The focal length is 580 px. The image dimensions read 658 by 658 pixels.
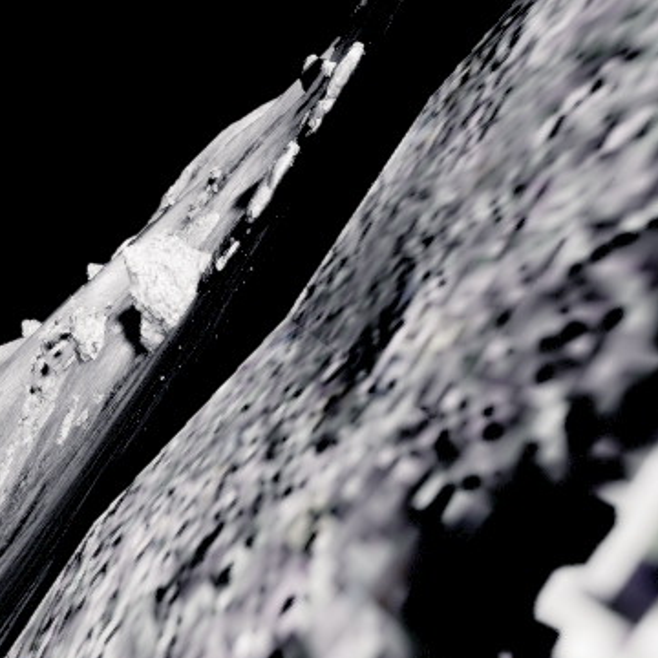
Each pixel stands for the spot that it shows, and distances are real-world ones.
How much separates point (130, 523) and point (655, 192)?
2.87 ft

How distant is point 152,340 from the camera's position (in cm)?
1828

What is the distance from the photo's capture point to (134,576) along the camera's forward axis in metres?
0.83

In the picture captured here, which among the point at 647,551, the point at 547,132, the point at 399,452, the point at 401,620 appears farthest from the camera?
the point at 547,132

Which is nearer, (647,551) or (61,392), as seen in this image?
(647,551)

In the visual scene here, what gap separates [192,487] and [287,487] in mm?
261

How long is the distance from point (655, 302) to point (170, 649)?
59 centimetres

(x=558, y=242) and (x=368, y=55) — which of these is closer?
(x=558, y=242)

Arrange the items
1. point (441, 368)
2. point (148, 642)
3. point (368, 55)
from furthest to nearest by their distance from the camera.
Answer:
point (368, 55)
point (148, 642)
point (441, 368)

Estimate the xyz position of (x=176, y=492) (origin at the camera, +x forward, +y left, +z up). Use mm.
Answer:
(922, 251, -265)

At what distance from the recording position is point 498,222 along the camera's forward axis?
0.74 metres

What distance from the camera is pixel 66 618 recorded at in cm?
92

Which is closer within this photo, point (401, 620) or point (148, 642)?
point (401, 620)

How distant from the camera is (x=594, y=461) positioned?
0.44m

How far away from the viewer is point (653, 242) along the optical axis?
530mm

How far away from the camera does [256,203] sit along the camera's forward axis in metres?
12.1

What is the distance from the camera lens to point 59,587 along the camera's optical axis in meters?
1.06

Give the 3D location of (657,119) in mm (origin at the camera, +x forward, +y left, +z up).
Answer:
(622, -308, 202)

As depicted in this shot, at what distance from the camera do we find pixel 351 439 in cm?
67

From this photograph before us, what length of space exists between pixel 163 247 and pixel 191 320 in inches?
239

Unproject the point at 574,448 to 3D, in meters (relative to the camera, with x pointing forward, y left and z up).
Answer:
(0.46, -0.17, -0.09)

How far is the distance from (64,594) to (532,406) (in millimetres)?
907

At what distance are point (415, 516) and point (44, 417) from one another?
28144 mm
